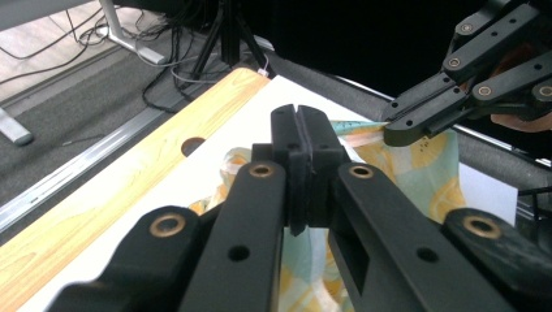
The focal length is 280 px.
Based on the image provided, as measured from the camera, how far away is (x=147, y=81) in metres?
1.502

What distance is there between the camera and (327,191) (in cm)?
9.1

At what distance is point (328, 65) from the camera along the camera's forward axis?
4.933ft

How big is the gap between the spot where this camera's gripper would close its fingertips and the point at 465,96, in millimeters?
103

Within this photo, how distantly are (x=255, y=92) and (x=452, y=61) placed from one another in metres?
0.476

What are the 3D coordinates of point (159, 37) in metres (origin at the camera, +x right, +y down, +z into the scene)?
(-0.721, -0.738, 1.739)

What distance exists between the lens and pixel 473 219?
0.208 feet

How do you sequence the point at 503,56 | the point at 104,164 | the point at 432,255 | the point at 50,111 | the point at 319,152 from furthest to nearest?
the point at 50,111 > the point at 104,164 > the point at 503,56 > the point at 319,152 > the point at 432,255

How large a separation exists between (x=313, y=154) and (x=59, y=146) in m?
1.450

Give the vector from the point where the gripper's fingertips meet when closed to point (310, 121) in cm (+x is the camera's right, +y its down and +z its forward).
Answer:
(0.9, -0.9, 0.1)

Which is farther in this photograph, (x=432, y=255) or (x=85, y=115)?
(x=85, y=115)

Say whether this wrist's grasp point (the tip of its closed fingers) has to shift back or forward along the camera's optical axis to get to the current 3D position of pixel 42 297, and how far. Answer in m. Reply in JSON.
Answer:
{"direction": "forward", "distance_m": 0.212}

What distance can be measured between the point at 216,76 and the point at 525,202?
1.592 meters

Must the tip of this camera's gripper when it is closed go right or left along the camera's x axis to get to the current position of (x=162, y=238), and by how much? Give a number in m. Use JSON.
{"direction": "left", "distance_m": 0.029}

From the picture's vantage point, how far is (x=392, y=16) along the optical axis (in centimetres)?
118.3

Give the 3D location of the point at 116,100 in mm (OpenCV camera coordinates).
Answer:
(-789, -275, 1391)

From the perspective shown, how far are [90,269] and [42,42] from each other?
72.41 inches

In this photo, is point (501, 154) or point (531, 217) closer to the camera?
point (531, 217)

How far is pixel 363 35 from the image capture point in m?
1.298

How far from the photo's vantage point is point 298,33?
1455 millimetres

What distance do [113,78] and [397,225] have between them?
172.7 cm

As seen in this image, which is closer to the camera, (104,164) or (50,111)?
(104,164)

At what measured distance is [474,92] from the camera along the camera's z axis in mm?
144

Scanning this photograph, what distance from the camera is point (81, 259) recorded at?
0.344 metres

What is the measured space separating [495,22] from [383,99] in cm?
146.6

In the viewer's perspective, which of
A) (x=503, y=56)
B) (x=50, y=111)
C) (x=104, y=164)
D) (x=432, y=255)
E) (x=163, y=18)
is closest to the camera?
(x=432, y=255)

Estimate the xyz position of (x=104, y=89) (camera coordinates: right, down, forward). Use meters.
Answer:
(-0.873, -0.343, 1.431)
